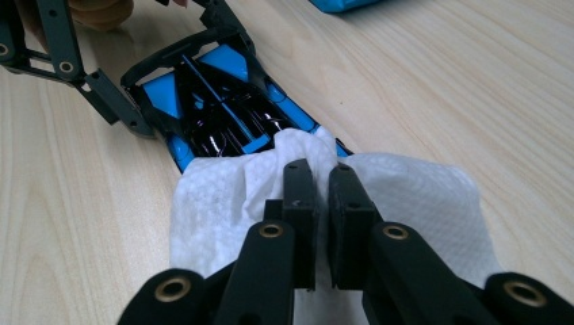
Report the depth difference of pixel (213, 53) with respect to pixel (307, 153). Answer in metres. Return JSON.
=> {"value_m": 0.057}
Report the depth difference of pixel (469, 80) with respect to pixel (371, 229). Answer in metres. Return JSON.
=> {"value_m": 0.104}
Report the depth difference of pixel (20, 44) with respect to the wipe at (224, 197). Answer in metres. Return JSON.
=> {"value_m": 0.030}
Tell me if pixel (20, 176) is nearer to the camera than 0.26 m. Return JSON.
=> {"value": true}
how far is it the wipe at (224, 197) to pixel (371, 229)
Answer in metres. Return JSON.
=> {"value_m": 0.051}
